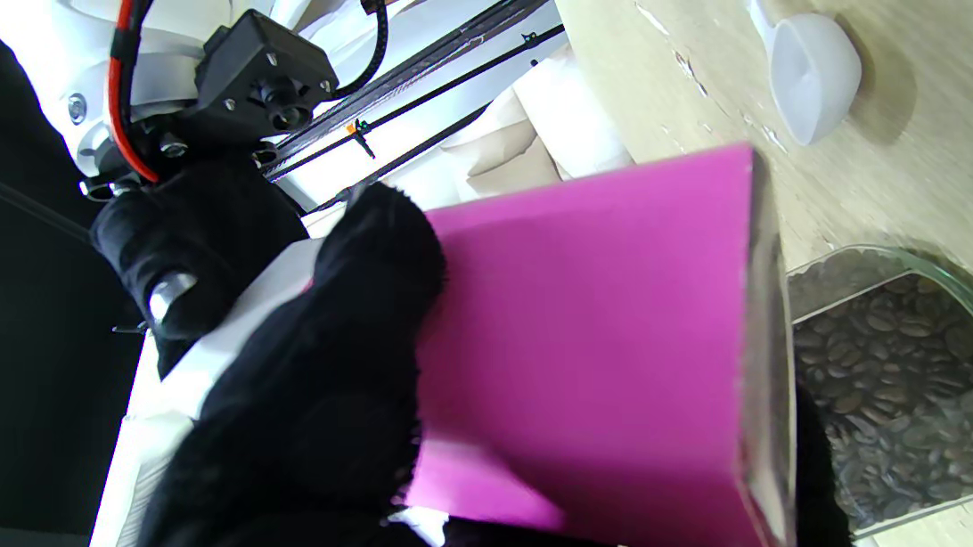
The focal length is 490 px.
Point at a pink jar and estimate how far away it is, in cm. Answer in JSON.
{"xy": [584, 356], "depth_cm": 8.1}
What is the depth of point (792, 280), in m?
0.22
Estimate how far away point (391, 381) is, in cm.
6.8
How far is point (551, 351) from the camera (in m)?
0.08
